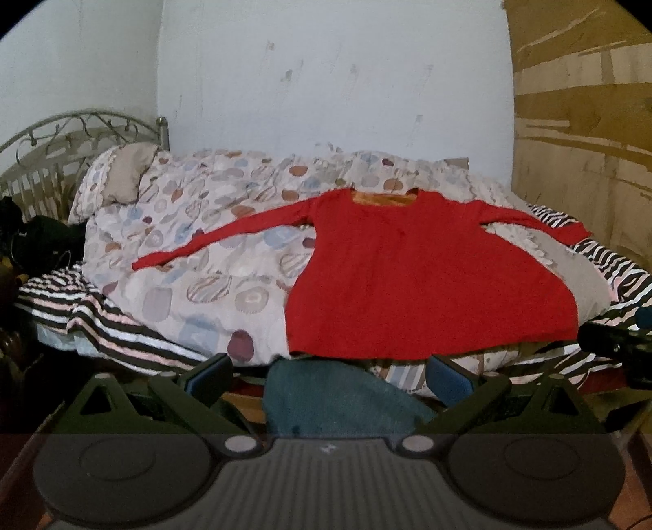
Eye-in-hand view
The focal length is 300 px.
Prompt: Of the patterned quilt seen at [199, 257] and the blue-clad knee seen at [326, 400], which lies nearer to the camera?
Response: blue-clad knee

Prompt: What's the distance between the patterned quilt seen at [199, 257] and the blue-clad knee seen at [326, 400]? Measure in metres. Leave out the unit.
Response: 0.395

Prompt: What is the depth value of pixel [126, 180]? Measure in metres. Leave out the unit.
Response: 0.824

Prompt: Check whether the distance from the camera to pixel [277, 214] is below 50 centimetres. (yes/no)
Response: no

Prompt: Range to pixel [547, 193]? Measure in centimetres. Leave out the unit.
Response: 115.6

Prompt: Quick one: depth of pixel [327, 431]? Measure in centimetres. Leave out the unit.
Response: 24.0

